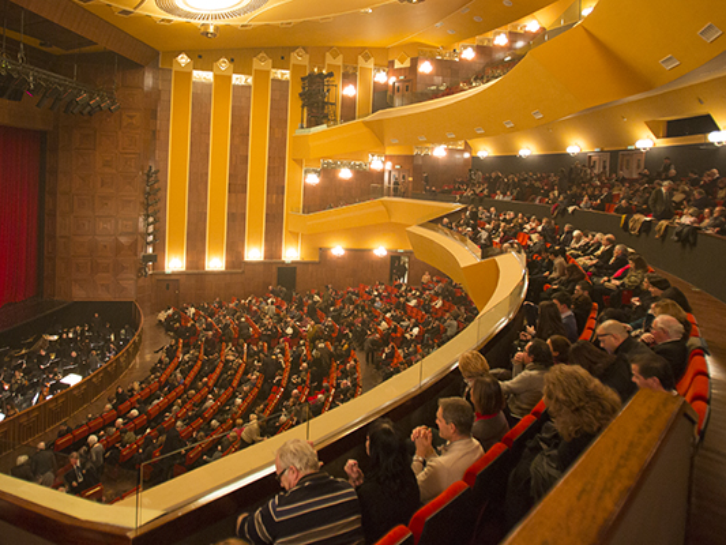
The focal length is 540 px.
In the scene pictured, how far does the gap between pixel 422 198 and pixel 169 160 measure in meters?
7.76

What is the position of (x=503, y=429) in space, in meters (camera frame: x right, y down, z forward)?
(0.70, 0.78, 2.67)

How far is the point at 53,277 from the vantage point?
42.8ft

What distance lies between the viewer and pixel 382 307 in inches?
503

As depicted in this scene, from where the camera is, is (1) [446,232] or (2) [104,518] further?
(1) [446,232]

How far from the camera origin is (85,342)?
35.8 feet

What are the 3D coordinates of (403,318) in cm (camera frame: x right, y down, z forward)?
(86, 96, 1132)

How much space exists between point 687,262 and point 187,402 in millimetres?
7058

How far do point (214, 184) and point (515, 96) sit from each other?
1035 centimetres

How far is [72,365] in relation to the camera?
32.8ft

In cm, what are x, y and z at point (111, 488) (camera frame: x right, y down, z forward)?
(-95, 82, 204)

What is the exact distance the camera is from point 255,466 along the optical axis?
6.92 feet

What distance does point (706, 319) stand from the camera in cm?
500

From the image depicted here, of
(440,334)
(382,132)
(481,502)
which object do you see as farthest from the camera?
(382,132)

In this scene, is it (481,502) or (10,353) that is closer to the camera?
(481,502)

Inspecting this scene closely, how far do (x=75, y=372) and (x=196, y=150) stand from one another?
8693 millimetres

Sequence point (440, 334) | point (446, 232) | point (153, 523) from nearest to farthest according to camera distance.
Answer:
1. point (153, 523)
2. point (440, 334)
3. point (446, 232)

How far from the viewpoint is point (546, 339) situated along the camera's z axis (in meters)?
4.08

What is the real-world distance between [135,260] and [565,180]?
1100 cm

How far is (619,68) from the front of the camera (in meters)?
7.21

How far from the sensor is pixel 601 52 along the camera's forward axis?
7128 millimetres

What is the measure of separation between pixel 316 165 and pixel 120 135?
246 inches

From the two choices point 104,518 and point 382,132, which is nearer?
point 104,518
